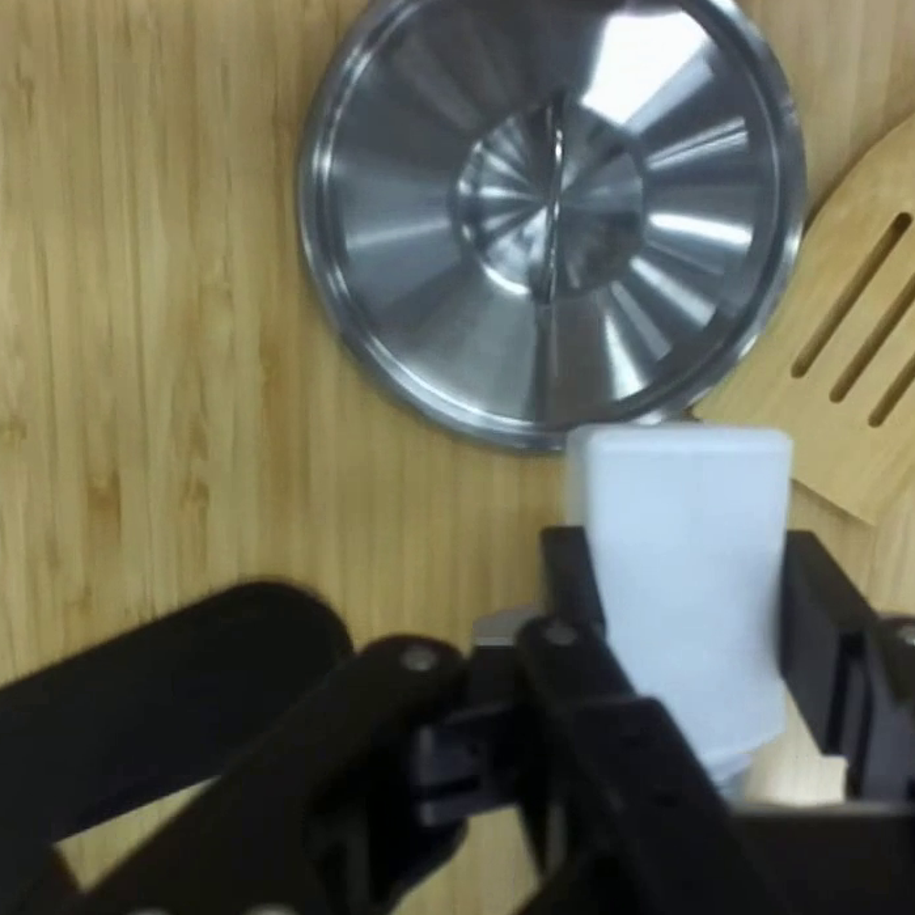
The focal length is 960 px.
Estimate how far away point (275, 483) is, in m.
0.255
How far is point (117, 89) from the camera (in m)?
0.235
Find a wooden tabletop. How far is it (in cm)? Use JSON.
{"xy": [68, 339], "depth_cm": 24.9}
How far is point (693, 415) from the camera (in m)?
0.246
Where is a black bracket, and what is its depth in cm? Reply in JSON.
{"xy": [127, 693], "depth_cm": 26.6}
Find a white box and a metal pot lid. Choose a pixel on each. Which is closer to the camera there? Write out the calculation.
White box: at (689, 594), depth ≈ 15.7 cm
Metal pot lid: at (551, 217), depth ≈ 23.4 cm
Comparison: 15.7 < 23.4
Closer: white box
